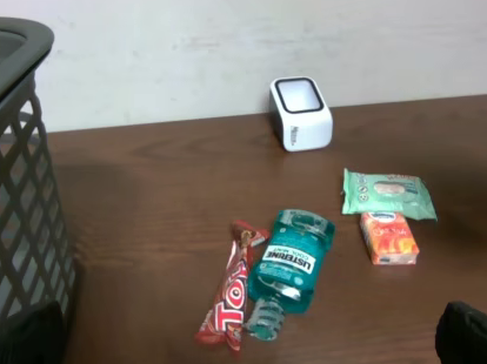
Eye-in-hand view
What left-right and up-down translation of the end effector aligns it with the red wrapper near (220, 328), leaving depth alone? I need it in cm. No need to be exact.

left by 3 cm, then down by 22 cm

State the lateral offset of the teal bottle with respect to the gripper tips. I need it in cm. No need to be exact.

right by 4 cm

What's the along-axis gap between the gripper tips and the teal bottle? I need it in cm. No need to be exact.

~25 cm

